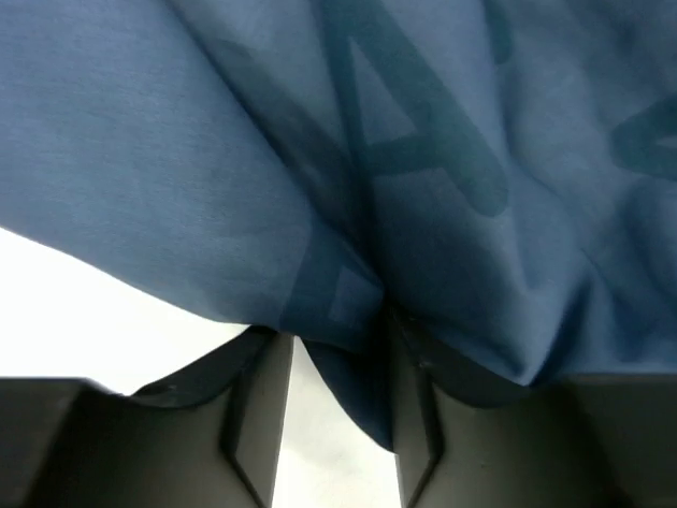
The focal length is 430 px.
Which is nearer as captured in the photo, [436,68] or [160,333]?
[436,68]

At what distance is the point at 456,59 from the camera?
0.103 m

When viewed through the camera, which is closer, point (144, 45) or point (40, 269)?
point (144, 45)

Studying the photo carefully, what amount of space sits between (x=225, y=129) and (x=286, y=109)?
23mm

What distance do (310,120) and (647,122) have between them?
95mm

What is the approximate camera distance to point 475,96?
0.106 m

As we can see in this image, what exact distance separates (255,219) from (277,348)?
1.41 inches

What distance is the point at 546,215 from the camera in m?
0.124

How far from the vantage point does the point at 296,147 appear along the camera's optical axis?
122 mm

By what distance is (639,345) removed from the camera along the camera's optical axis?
13.0 centimetres

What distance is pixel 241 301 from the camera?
4.49 inches

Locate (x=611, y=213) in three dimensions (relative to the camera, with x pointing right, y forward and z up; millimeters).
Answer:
(84, 129, 12)

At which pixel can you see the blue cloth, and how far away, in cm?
(350, 157), 12.1 cm

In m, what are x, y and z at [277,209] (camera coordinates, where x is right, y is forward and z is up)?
(-0.016, 0.109, 0.011)

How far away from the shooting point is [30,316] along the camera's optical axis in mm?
165

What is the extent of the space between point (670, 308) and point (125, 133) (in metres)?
0.159

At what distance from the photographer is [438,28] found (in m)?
0.101

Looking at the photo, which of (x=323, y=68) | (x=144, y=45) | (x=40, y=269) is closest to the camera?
(x=144, y=45)
